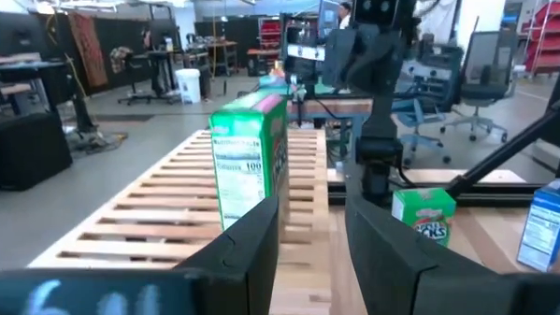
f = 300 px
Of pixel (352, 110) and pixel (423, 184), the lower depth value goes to pixel (423, 184).
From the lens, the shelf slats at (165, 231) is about 0.3m away.
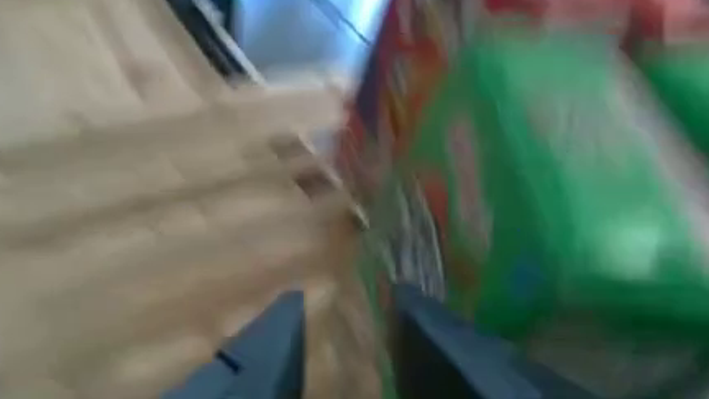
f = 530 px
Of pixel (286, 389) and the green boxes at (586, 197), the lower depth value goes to pixel (286, 389).
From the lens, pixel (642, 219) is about 0.1m away.
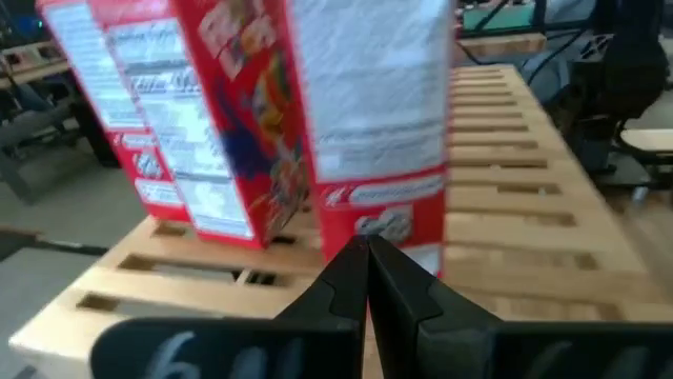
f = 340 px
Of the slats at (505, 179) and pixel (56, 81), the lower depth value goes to the slats at (505, 179).
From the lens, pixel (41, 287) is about 1.8m away.
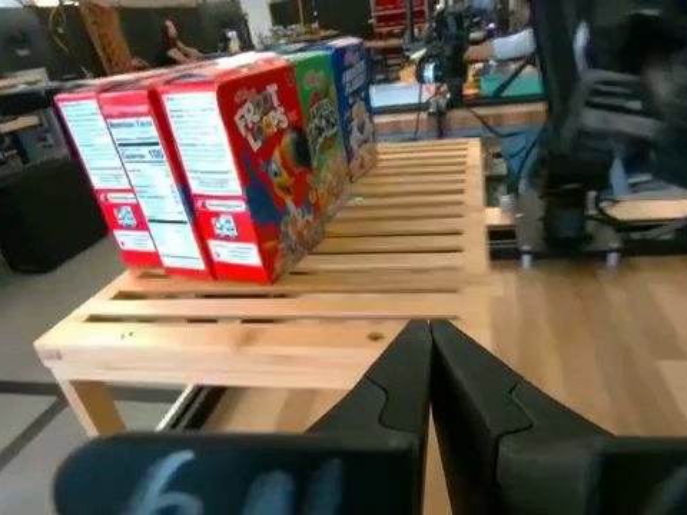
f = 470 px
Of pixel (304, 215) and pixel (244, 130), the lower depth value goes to pixel (244, 130).
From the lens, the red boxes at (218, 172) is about 0.3m away.
